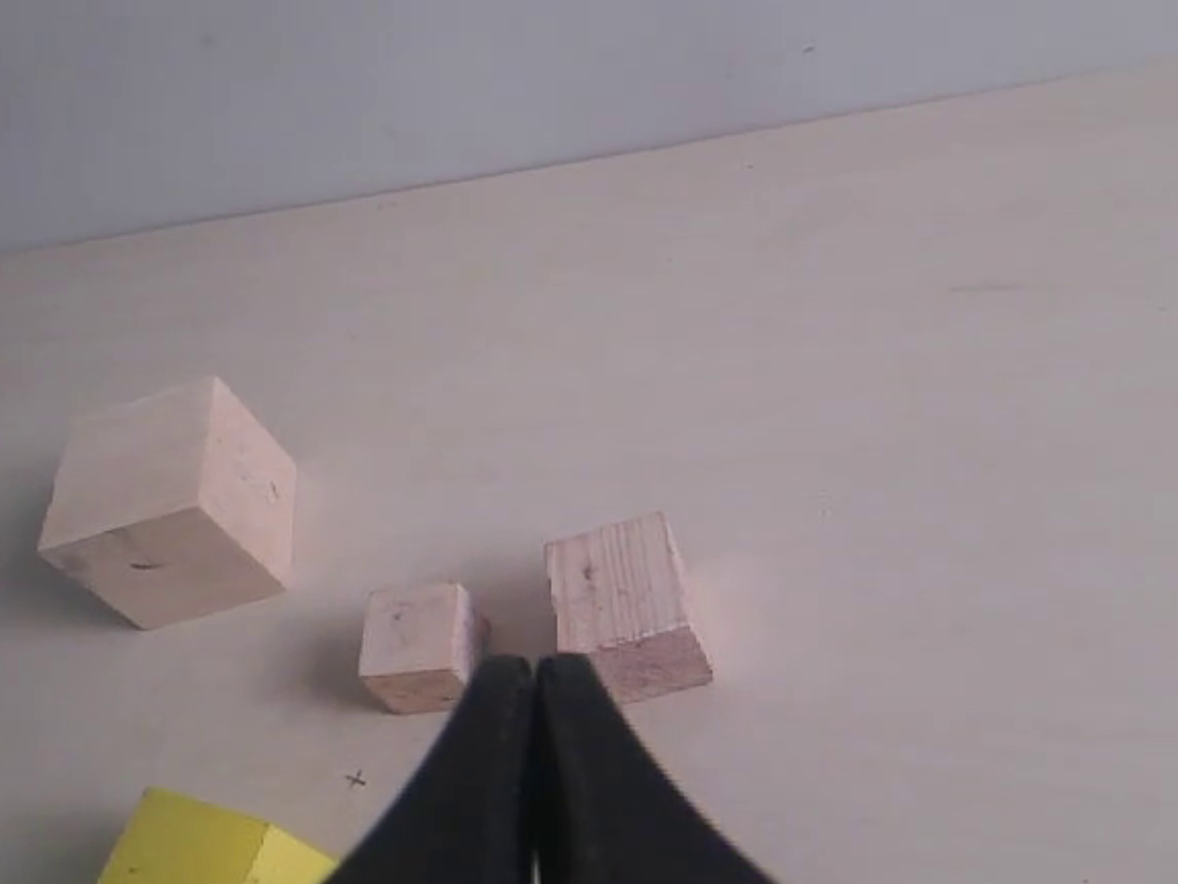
<question>If I'm facing the camera, should I look to my left or right of the yellow cube at column 194, row 878 to find the smallest cube at column 423, row 637?</question>
<answer>left</answer>
<question>Reading the image from its right edge, does the smallest cube at column 423, row 637 come later than the yellow cube at column 194, row 878?</question>
<answer>no</answer>
<question>If you scatter-plot the objects' pixel coordinates on matplotlib's default y-up axes without inverting them, which of the yellow cube at column 194, row 878 or the large cube at column 168, row 519 is plotted higher?</question>
<answer>the yellow cube</answer>
<question>If a label said the large cube at column 168, row 519 is shorter than the smallest cube at column 423, row 637, would the label be inaccurate?</question>
<answer>yes</answer>
<question>Which would use up less space in a suitcase: the smallest cube at column 423, row 637 or the large cube at column 168, row 519?</question>
<answer>the smallest cube</answer>
<question>If you slide a sheet of paper up over the printed photo from its bottom edge, which of the yellow cube at column 194, row 878 or the smallest cube at column 423, row 637 gets hidden first?</question>
<answer>the yellow cube</answer>
